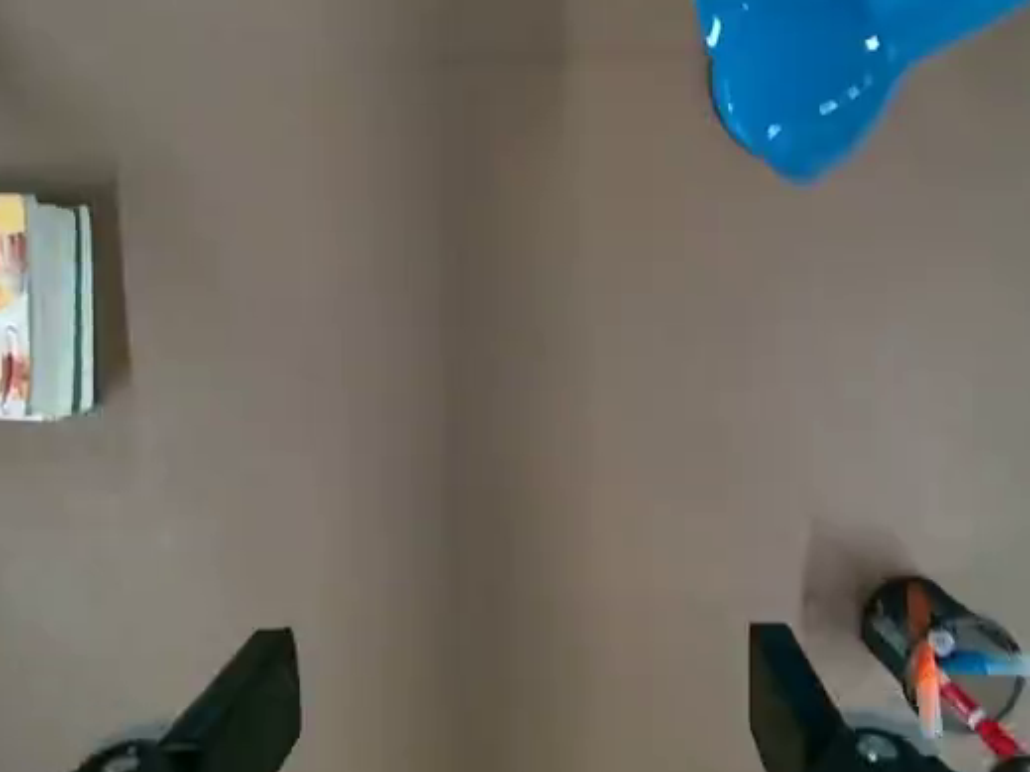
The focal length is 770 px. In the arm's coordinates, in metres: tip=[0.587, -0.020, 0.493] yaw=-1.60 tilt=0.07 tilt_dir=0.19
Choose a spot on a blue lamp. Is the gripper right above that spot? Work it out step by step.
Blue lamp: pixel (814, 30)
Spot straight below the gripper: (573, 396)
Offset right in the picture ≈ 0.107 m
Offset up in the picture ≈ 0.181 m
Picture right, in the arm's axes = (cos(yaw), sin(yaw)) = (cos(-1.60), sin(-1.60)) = (-0.029, -1.000)
Picture up, in the arm's axes = (-sin(yaw), cos(yaw)) = (1.000, -0.029)
Move = offset right × picture right + offset up × picture up = 0.107 × (-0.029, -1.000) + 0.181 × (1.000, -0.029) = (0.178, -0.112) m
New position = tip + move = (0.587, -0.020) + (0.178, -0.112) = (0.765, -0.132) m
Distance to move = √(0.178² + (-0.112)²) = 0.210 m
Lined up (within 0.02 m)? 0.210 ≥ 0.02, so no
